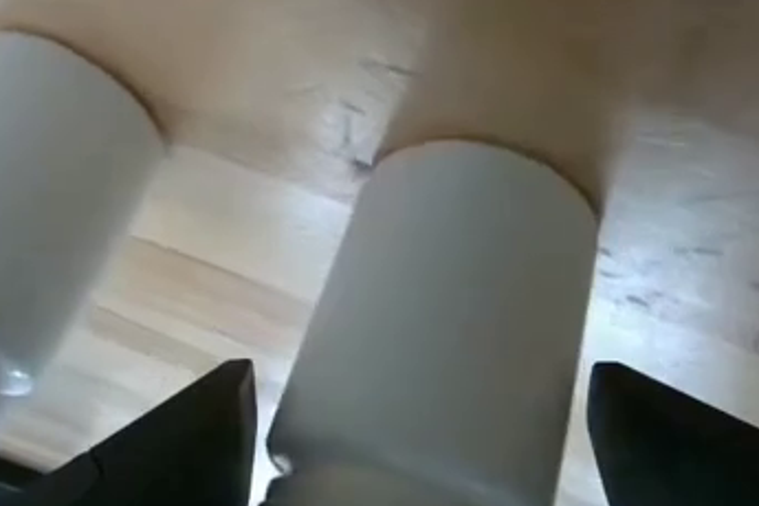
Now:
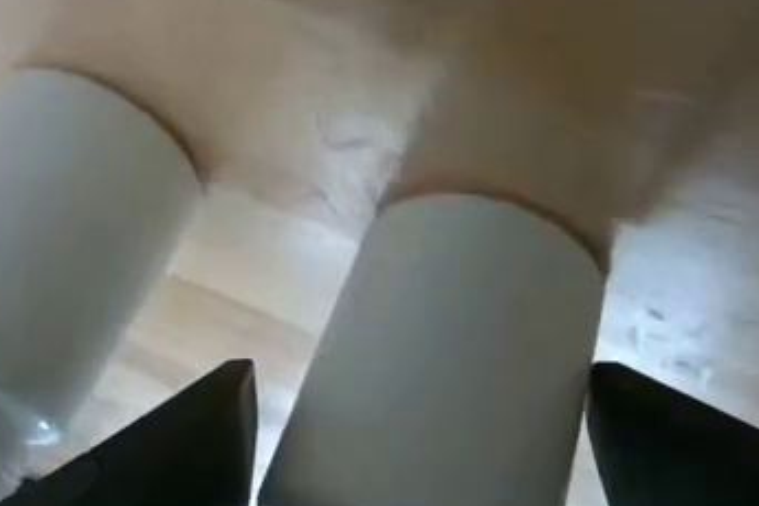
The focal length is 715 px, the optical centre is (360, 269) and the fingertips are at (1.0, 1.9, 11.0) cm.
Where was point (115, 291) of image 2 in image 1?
[84, 251]
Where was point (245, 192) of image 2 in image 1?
[212, 152]
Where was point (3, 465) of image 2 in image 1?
out of view
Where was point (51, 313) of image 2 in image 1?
[22, 267]
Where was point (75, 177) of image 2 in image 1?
[40, 136]
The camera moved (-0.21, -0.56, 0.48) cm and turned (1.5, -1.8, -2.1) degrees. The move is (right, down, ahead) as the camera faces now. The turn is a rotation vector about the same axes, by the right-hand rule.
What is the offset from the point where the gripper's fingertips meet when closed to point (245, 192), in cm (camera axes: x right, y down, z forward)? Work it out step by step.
In image 1: (212, 152)
Lens distortion: small
With the camera's turn undone = (212, 152) rotated by (-1.5, 1.8, 2.1) degrees = (240, 167)
Disparity in y = 167 - 192 = -25 px
Pixels from centre = 167 - 269 = -102 px
Depth = (focal length * move down - pixels from centre * move ahead) / disparity = (715 * (-0.56) - (-102) * 0.48) / (-25) = (-400.4 - (-48.96)) / (-25) = -351.44 / (-25) = 14.1 cm
Right of the camera = (x - centre x) * depth / focal length = (245 - 360) * 14.1 / 715 = -2.3 cm
Down from the camera = (y - centre y) * depth / focal length = (192 - 269) * 14.1 / 715 = -1.5 cm
Offset = (right, down, depth) - fingertips = (-2.3, -1.5, 14.1) - (1.0, 1.9, 11.0) = (-3.3, -3.4, 3.1) cm
Between the fingers? no
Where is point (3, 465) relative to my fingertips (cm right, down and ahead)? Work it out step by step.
In image 1: out of view, so can't triangulate
Estimated depth: about 9.9 cm
Right of the camera = (x - centre x) * depth / focal length = (3 - 360) * 9.9 / 715 = -4.9 cm
Down from the camera = (y - centre y) * depth / focal length = (465 - 269) * 9.9 / 715 = 2.7 cm
Offset = (right, down, depth) - fingertips = (-4.9, 2.7, 9.9) - (1.0, 1.9, 11.0) = (-5.9, 0.8, -1.1) cm
Between the fingers? no
